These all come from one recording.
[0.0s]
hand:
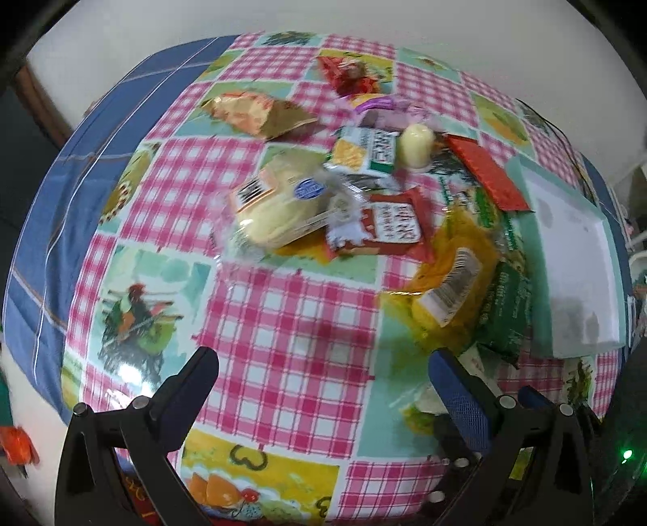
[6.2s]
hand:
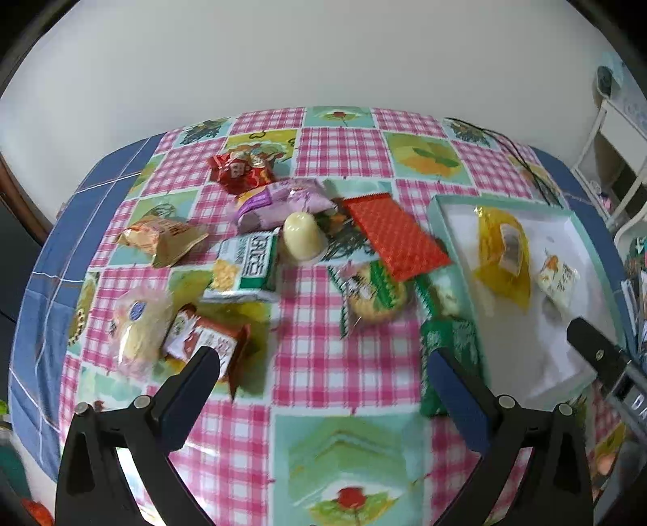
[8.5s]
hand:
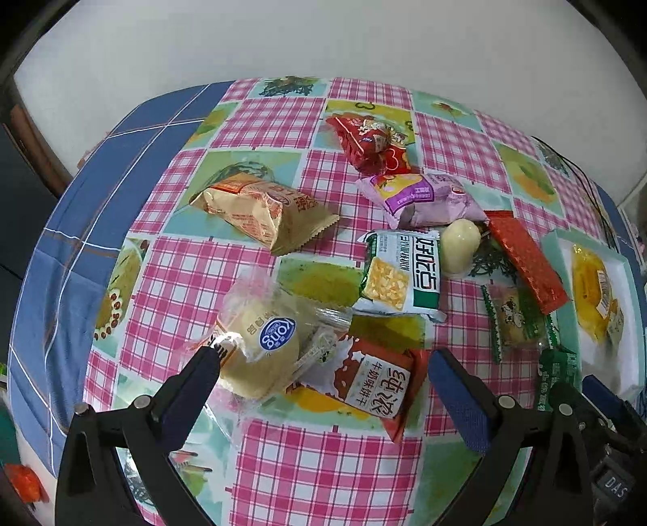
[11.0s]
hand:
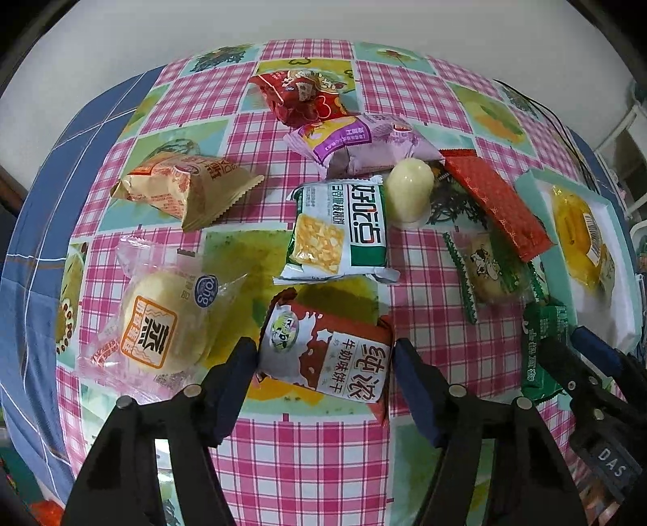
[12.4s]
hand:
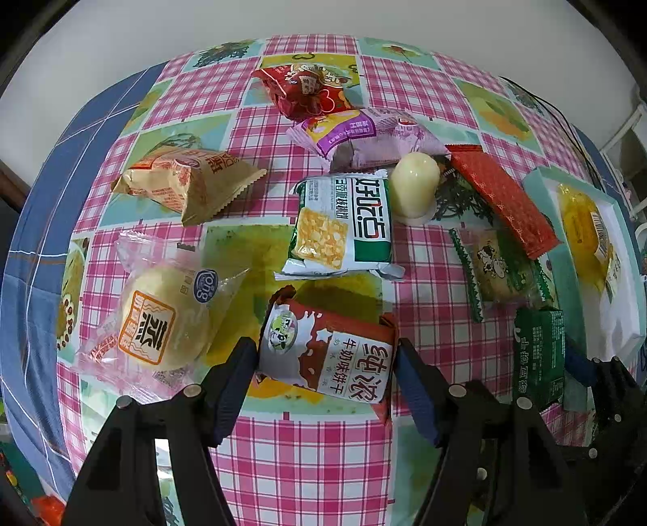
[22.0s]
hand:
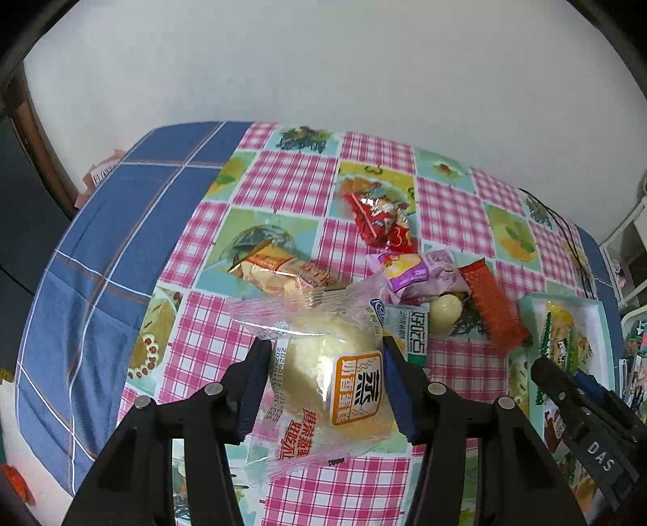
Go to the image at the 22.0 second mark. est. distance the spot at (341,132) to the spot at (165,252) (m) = 0.342
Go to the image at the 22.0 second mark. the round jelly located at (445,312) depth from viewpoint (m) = 0.215
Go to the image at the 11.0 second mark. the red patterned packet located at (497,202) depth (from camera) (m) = 0.148
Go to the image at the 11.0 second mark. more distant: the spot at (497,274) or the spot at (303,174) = spot at (303,174)
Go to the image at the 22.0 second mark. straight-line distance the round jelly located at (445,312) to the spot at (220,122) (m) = 0.509
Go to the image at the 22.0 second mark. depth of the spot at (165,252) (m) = 0.257
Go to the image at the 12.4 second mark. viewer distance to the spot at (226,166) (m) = 0.134
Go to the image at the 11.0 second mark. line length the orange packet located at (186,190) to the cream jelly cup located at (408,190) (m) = 0.132
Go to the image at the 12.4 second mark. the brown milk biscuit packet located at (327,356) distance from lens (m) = 0.109
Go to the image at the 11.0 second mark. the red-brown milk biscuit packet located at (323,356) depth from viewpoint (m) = 0.110
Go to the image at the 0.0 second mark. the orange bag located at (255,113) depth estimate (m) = 0.183
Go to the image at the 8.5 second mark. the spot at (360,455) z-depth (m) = 0.131
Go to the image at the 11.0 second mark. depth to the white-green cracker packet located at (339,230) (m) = 0.131
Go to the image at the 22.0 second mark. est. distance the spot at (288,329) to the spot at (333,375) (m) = 0.029
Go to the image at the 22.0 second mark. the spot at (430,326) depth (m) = 0.232
